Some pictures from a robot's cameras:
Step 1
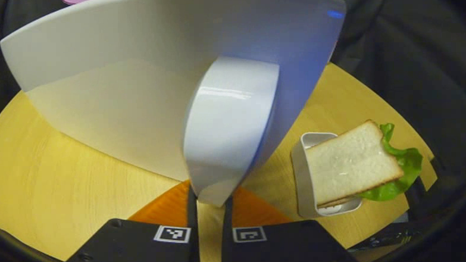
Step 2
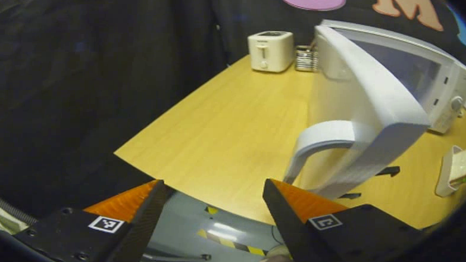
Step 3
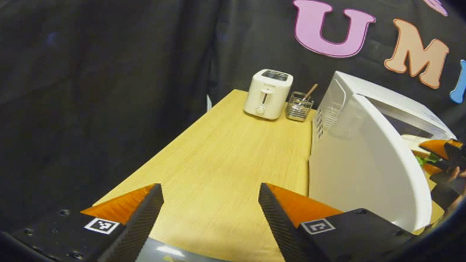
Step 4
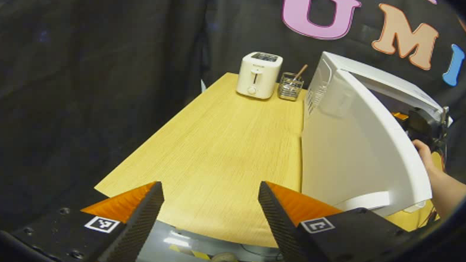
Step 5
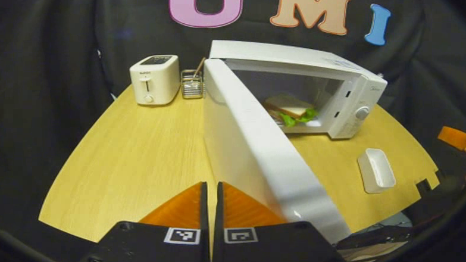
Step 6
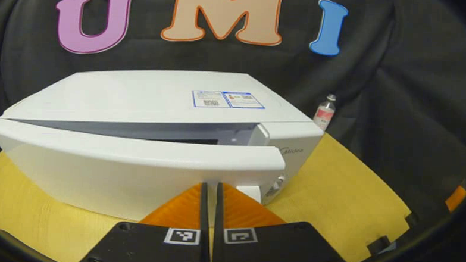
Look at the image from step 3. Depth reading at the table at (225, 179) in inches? 14.9 in from the camera.
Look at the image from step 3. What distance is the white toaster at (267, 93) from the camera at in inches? 21.7 in or so.
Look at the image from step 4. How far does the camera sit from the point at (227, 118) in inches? Approximately 20.5 in.
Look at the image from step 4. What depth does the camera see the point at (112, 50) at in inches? Maybe 14.0 in.
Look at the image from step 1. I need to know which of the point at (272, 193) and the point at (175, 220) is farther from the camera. The point at (272, 193) is farther.
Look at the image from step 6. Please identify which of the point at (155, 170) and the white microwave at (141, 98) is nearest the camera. The point at (155, 170) is closer.
